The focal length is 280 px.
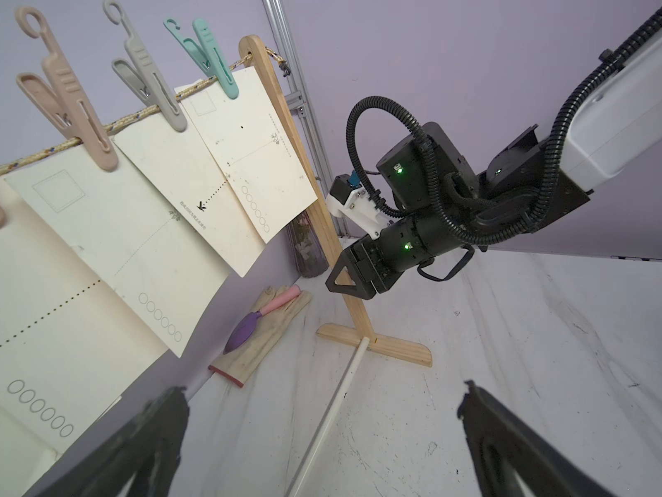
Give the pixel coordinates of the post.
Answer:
[357, 314]

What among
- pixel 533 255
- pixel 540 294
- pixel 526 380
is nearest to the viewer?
pixel 526 380

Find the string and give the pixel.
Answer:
(129,120)

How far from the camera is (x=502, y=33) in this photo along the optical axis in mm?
467

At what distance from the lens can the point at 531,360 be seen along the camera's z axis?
409mm

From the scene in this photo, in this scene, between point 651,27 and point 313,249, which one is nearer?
point 651,27

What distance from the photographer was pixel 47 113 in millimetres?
166

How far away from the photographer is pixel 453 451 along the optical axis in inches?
13.85

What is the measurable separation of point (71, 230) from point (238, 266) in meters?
0.122

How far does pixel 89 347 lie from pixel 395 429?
0.370 meters

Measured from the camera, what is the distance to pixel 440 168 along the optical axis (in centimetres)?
25.7

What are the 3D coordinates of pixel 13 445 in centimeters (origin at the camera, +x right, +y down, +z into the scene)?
(-17.7, 10.3, 15.5)

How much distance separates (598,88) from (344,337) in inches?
18.37

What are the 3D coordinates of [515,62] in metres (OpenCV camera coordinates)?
(0.318, -0.301, 0.479)

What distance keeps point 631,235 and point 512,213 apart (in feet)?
1.670

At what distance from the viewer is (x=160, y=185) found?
210mm

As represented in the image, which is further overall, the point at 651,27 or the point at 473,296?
the point at 473,296

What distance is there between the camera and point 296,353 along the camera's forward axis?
21.79 inches

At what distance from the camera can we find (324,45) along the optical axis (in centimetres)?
63.7
